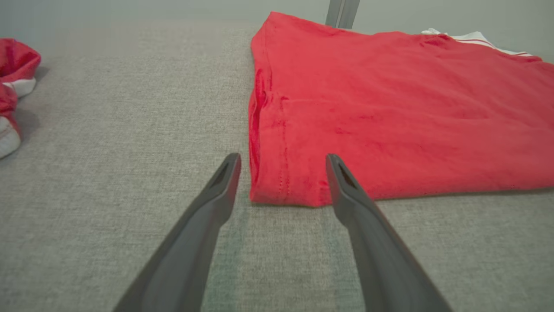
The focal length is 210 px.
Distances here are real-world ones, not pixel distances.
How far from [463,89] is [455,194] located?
0.131m

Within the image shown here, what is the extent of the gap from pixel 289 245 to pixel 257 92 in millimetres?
108

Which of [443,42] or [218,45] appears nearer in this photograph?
[218,45]

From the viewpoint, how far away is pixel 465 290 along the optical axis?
0.332 feet

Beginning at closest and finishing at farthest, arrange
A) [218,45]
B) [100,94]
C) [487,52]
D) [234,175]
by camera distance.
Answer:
[234,175] < [100,94] < [218,45] < [487,52]

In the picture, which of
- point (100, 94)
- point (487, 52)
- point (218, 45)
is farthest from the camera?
point (487, 52)

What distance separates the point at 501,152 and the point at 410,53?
0.155 m

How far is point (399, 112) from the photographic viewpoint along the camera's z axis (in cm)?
16.3

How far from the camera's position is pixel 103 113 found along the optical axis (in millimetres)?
159

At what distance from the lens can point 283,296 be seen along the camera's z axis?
0.317ft

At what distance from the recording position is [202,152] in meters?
0.140

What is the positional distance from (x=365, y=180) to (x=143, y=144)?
147 mm

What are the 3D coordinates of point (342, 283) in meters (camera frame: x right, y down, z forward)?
(0.032, 0.066, 0.101)

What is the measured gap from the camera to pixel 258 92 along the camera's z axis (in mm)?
161

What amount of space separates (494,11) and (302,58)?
0.732 m

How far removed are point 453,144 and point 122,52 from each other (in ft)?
1.034

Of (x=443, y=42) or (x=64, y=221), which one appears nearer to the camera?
(x=64, y=221)

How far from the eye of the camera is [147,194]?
0.120 metres

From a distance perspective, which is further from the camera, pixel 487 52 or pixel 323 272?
pixel 487 52

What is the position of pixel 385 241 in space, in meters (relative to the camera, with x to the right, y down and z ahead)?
(0.033, 0.028, 0.063)

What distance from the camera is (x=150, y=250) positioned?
0.103 metres

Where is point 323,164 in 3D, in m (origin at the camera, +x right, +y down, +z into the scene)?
(0.030, 0.010, 0.132)

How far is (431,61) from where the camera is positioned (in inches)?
9.03
